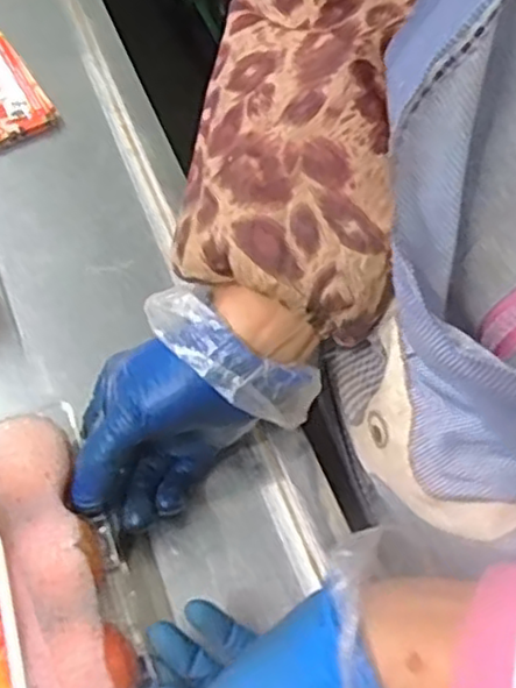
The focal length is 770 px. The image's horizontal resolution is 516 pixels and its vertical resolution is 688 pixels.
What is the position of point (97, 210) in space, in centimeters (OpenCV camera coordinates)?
(-10.2, -8.6, 46.9)

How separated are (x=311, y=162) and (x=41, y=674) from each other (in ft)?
0.757

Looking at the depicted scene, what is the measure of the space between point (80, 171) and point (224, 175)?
18.8 cm

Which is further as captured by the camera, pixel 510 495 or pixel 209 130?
pixel 209 130

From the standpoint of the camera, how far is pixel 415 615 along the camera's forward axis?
0.931 ft

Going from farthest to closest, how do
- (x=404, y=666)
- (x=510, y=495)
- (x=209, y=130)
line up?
(x=209, y=130) > (x=510, y=495) > (x=404, y=666)

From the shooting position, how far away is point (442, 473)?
1.028ft

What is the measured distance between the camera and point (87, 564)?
0.329 meters

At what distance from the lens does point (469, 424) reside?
307 mm

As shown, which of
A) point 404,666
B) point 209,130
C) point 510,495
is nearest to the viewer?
point 404,666

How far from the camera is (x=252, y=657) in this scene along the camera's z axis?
291 millimetres

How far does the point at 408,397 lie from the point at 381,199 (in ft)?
0.268

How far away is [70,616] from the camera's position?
0.316 m

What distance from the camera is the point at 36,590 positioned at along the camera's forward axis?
318 millimetres

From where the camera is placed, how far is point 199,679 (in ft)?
1.122

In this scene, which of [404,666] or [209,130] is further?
[209,130]

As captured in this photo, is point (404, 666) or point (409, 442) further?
point (409, 442)

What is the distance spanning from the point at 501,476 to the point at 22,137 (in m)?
0.361

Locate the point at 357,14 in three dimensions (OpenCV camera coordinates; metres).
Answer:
(0.043, -0.148, 0.336)

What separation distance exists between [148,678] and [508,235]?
0.760 feet

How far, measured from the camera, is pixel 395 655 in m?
0.273

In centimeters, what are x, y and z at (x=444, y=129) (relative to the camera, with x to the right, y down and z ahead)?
(5.0, -6.0, 21.4)

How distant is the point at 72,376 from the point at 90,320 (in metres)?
0.036
